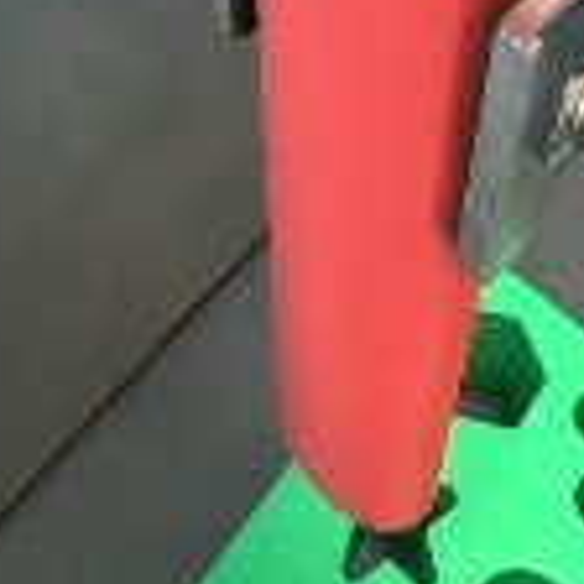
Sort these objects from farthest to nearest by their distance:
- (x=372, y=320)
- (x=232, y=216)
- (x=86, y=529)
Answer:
(x=232, y=216), (x=86, y=529), (x=372, y=320)

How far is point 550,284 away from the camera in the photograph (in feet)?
1.526

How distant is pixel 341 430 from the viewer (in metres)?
0.192

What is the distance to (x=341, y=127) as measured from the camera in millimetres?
138

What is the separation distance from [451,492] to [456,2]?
0.849ft

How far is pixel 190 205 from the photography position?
44.8cm

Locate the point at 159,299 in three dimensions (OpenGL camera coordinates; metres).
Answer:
(-0.070, -0.003, -0.438)

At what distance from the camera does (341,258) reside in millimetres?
158

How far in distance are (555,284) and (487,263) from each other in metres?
0.345

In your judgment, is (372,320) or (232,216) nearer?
(372,320)

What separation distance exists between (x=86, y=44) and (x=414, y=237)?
30.6 centimetres

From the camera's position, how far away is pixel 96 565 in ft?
1.271

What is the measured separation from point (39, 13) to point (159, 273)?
0.115 m

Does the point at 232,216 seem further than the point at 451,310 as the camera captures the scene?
Yes

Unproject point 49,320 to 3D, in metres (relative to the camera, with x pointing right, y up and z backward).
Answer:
(-0.119, -0.010, -0.407)

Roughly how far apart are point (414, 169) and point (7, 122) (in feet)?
0.991

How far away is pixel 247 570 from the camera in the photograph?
0.333m

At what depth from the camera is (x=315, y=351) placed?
180 mm

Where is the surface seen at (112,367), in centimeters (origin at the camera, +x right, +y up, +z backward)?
(-9.2, -2.9, -42.5)

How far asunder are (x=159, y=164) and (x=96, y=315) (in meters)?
0.069

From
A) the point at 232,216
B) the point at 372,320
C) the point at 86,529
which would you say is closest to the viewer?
the point at 372,320

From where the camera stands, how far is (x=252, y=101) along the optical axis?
1.536ft
